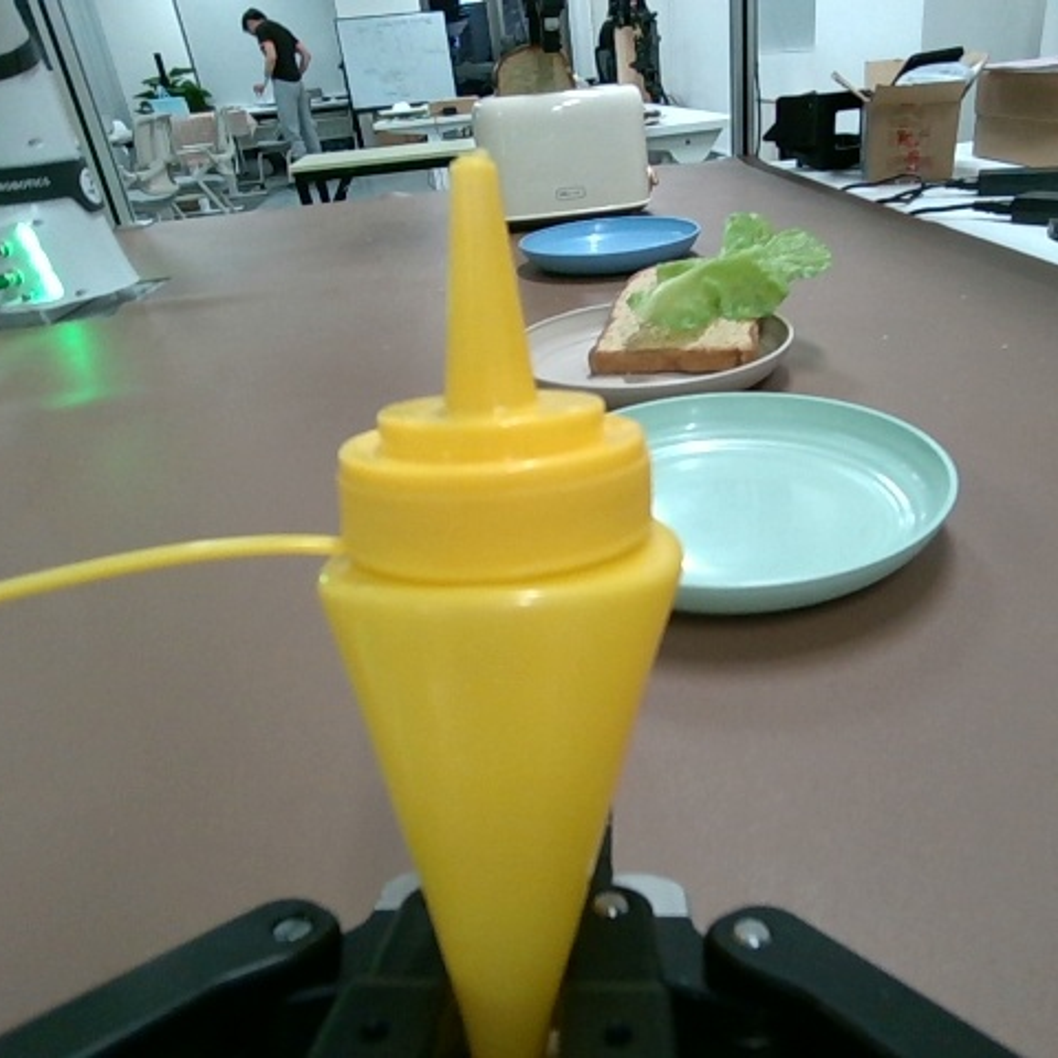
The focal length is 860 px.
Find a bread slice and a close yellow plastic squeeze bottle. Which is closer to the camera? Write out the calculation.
Bread slice: pixel (631, 347), depth ≈ 57.9 cm
Close yellow plastic squeeze bottle: pixel (499, 589), depth ≈ 8.2 cm
Compare the depths: 8.2 < 57.9
Closer: close yellow plastic squeeze bottle
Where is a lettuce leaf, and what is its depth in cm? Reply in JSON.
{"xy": [739, 285], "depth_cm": 58.9}
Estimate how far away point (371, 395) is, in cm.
60.7
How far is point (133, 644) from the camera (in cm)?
35.5
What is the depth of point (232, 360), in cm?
71.4
